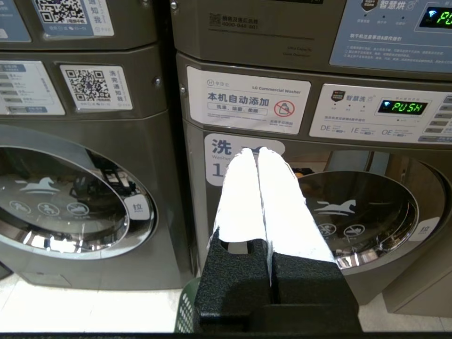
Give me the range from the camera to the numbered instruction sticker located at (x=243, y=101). 0.498 meters
